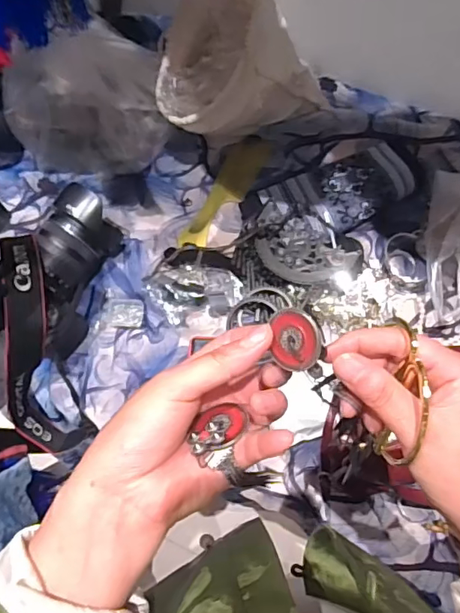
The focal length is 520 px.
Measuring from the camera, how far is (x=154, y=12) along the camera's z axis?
84.9cm

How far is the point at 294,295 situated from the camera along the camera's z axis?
0.64 m

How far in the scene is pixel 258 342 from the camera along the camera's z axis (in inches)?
10.62

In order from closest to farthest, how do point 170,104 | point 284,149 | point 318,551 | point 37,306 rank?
point 318,551 < point 37,306 < point 170,104 < point 284,149

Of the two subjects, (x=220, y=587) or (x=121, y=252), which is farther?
(x=121, y=252)

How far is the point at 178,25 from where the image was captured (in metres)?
0.64

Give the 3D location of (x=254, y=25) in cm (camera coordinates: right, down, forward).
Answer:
(3.3, -31.1, 62.1)

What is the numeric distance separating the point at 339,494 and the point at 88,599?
0.38 metres

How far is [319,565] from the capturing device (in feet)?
1.23

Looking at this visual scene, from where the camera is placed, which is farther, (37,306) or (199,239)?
(199,239)

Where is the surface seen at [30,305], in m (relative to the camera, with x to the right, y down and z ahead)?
(-0.211, 0.004, 0.593)

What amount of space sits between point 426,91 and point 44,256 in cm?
56.0

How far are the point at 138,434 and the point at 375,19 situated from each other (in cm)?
66.9

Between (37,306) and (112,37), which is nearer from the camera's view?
(37,306)

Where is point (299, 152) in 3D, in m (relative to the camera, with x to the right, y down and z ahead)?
(0.104, -0.213, 0.755)

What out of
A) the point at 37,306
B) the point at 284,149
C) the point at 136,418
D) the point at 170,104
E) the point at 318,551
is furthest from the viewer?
the point at 284,149

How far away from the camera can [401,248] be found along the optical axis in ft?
2.22

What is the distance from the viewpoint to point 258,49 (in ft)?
2.12

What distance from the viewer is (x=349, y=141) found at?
0.75m

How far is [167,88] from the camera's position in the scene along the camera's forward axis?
653 millimetres

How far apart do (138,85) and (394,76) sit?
354 millimetres

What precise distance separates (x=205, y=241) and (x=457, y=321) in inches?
13.68

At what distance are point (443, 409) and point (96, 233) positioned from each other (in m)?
0.52
